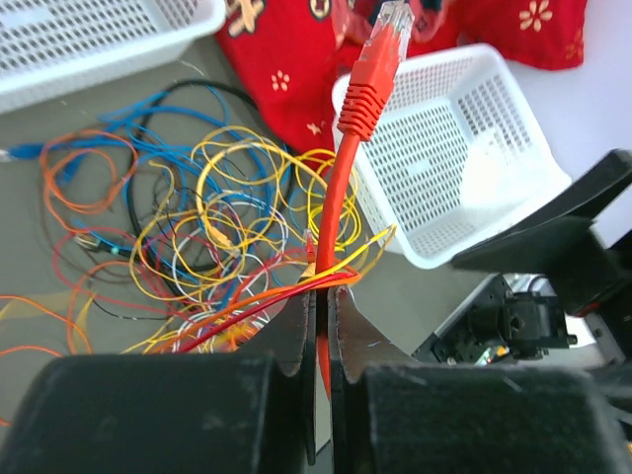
estimated depth of the spot at (75, 276) (centimetres) ... 40.4
true distance the spot at (461, 73) to the spot at (546, 99) (centimetres) ... 16.8
depth at the spot at (91, 166) (centimetres) ... 43.2
the spot at (478, 50) camera distance (centimetres) ... 60.4
